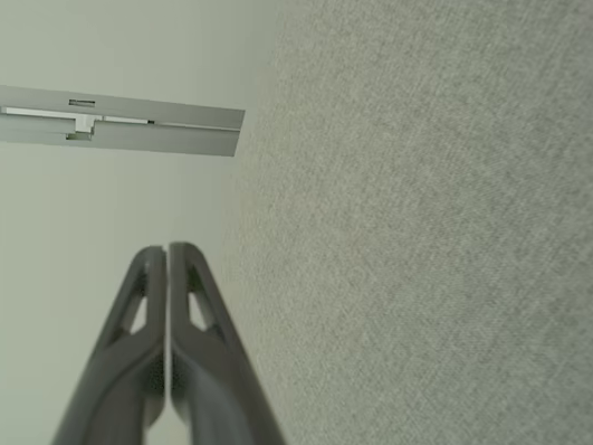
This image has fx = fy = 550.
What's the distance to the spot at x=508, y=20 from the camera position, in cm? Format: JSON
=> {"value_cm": 18.7}
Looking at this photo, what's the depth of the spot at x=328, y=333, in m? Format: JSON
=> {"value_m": 0.269}
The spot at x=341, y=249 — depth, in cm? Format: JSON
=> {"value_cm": 26.3}
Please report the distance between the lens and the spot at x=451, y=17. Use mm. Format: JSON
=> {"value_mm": 209}
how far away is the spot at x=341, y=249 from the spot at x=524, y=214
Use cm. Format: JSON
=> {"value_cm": 9.7}
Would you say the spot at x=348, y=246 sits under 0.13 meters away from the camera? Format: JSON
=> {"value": false}
